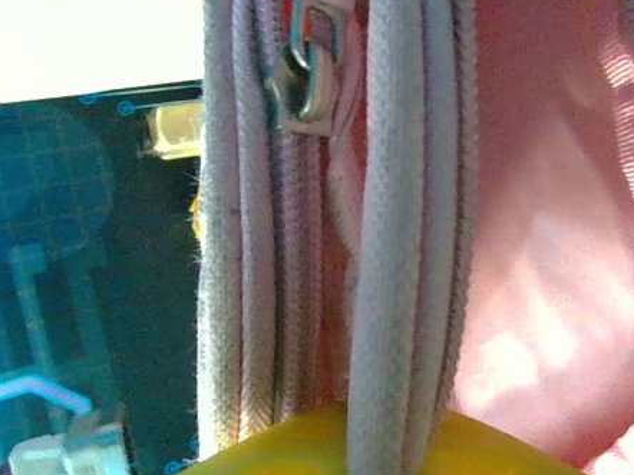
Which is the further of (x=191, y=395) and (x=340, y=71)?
(x=191, y=395)

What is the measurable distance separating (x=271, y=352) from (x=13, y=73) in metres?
0.418

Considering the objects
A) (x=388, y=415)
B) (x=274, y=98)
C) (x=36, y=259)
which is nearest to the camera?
(x=388, y=415)

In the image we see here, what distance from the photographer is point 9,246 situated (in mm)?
652

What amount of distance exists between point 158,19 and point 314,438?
43.4cm

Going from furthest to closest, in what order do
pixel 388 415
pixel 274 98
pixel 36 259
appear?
pixel 36 259, pixel 274 98, pixel 388 415

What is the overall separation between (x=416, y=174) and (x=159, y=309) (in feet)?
2.265

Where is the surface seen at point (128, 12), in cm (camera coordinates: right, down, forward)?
(-14.2, -17.0, 43.1)

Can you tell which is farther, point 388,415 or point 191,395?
point 191,395

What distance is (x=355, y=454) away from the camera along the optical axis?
0.213ft

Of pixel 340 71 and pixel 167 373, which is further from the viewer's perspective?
pixel 167 373

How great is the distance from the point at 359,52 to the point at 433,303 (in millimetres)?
40

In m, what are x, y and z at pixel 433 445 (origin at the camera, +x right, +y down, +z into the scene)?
(0.015, 0.027, 0.072)

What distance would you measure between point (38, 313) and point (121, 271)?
0.098 meters

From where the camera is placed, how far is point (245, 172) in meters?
0.085

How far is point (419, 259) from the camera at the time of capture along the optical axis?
6.5cm

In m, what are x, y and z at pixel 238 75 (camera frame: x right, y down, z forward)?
(-0.011, -0.024, 0.084)

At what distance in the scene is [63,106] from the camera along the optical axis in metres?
0.662

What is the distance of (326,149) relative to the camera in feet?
0.287

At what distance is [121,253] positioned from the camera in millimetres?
695

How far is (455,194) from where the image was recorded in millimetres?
68

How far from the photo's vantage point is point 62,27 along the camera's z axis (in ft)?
1.372
